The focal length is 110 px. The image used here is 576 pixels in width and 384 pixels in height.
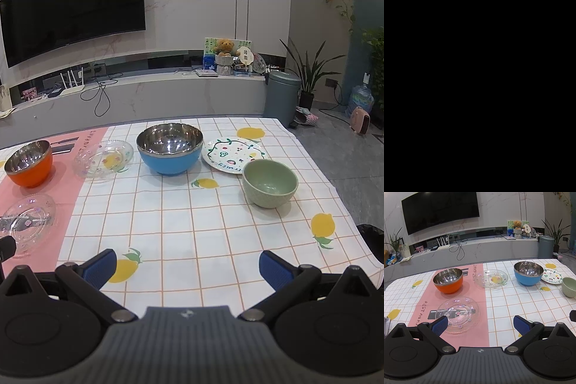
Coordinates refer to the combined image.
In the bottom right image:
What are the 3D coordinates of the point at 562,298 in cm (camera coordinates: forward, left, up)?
(34.3, -32.2, -3.8)

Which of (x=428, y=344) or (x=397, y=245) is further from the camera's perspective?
(x=397, y=245)

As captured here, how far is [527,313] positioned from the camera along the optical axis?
32.0cm

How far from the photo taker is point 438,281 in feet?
1.455

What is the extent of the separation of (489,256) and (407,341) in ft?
5.391

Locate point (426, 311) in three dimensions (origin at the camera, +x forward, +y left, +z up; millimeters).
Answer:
(379, 204, -90)

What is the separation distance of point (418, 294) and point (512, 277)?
0.457m

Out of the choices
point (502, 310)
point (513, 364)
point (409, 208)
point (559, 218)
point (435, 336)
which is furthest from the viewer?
point (559, 218)

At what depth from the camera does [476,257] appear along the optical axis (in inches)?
63.20

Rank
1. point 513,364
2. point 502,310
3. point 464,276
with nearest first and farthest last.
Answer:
1. point 513,364
2. point 502,310
3. point 464,276

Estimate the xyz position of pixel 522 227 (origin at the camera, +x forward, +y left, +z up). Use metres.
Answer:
(1.502, -0.684, 0.997)

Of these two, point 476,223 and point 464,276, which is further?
point 476,223

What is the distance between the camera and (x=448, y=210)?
1.280 metres

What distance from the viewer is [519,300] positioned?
14.56 inches

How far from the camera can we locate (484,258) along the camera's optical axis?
1.624 metres

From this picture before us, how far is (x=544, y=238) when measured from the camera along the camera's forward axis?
1.269 meters

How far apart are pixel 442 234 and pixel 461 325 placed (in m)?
1.715

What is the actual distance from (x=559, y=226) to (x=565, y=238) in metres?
0.592

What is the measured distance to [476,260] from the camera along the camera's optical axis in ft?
5.371

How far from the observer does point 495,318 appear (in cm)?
32.3

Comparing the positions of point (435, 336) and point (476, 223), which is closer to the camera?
point (435, 336)

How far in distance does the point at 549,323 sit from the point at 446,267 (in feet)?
5.343

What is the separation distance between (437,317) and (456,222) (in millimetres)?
1630
